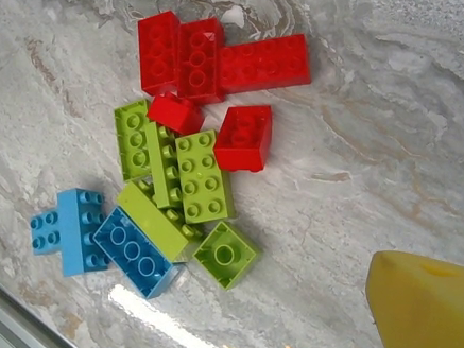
1. If the blue brick located at column 121, row 239 were pushed a little toward the left edge of the frame, would it get farther from the centre?
yes
2. Reading the picture like a line of English text, which of the small green brick located at column 206, row 184 or the blue brick located at column 121, row 239 would you reach last?
the small green brick
